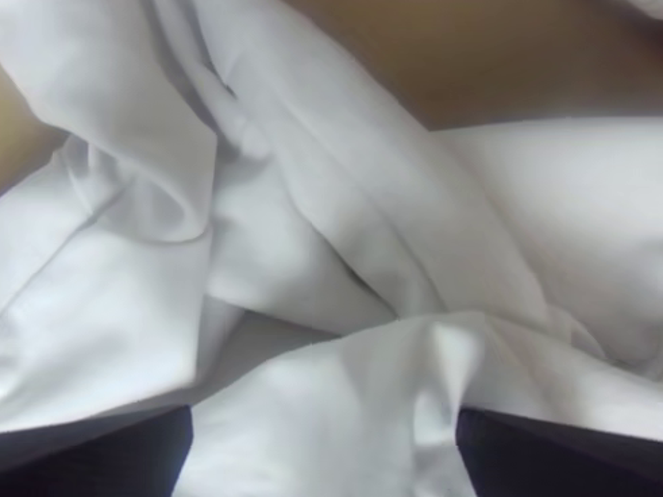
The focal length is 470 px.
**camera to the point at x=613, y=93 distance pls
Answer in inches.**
10.9

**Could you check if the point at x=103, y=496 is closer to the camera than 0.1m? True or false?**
true

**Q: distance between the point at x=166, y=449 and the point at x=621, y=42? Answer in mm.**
416

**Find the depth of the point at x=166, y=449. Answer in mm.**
88

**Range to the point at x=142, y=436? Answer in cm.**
7.8

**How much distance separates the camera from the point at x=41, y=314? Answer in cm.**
13.8

